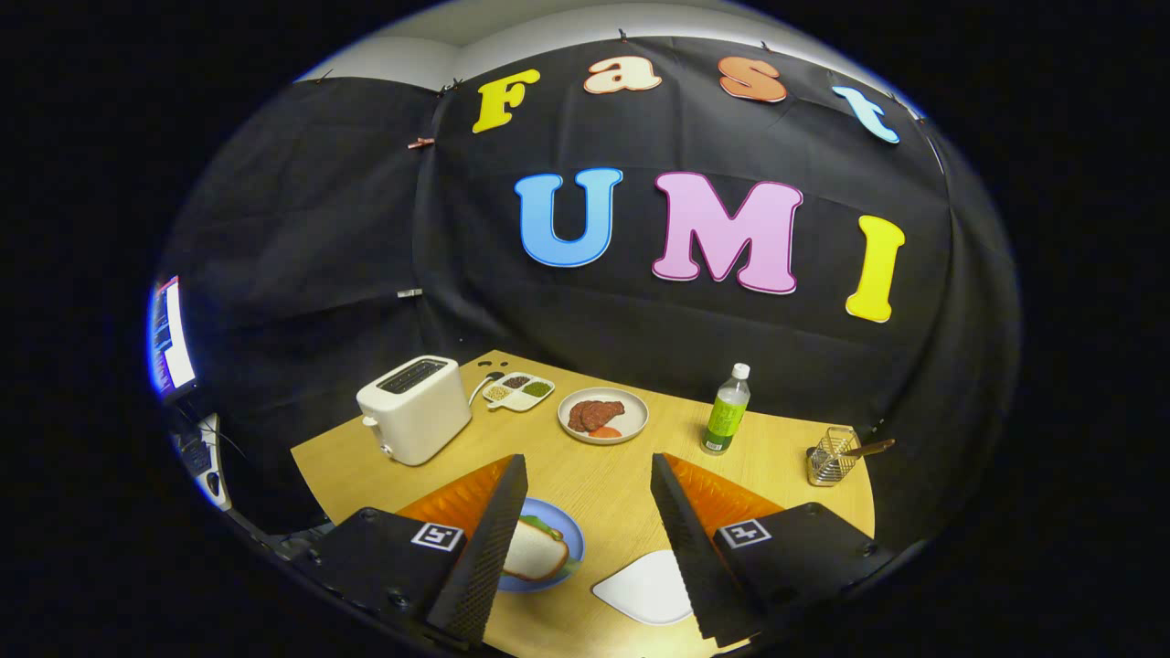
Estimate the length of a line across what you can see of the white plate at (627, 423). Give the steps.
Actual span ≈ 20.3 cm
Edges: (558, 416), (648, 416)
Apparent span = 648 - 558 = 90 px
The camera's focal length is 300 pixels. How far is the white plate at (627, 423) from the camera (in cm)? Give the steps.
Distance = focal length · actual span / apparent span = 300 · 20.3 / 90 = 67.7 cm
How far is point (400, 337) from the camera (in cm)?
101.4
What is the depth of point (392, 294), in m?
0.944
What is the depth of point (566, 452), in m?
0.541
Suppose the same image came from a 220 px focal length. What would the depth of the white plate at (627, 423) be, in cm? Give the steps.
Distance = focal length · actual span / apparent span = 220 · 20.3 / 90 = 49.6 cm
